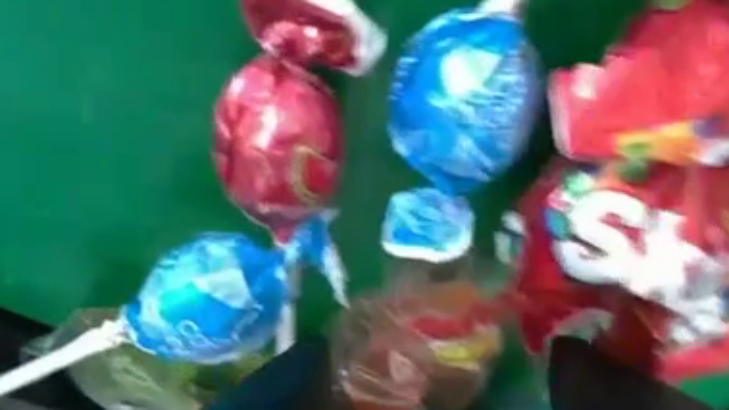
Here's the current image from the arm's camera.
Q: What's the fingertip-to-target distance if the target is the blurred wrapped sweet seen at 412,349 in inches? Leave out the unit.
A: 0.3
